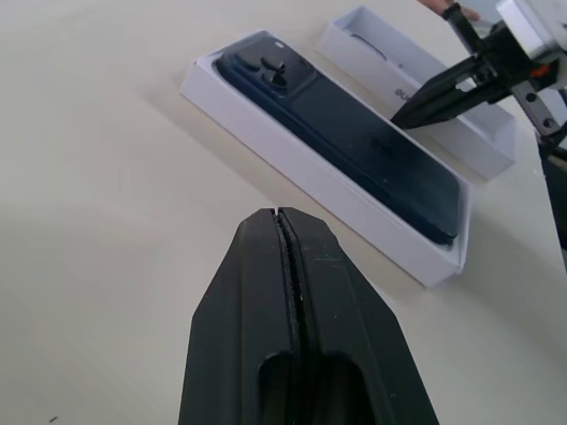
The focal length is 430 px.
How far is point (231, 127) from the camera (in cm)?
23.6
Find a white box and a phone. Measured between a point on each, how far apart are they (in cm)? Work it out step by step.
White box: at (426, 261), depth ≈ 21.8 cm
Phone: at (321, 127), depth ≈ 23.0 cm
Difference across the image ≈ 8.8 cm
Depth difference = 23.0 - 21.8 = 1.2 cm
Straight-line distance = √(difference across the image² + depth difference²) = √(8.8² + 1.2²) = 8.9 cm
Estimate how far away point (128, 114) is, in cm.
21.3
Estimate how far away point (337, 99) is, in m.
0.260
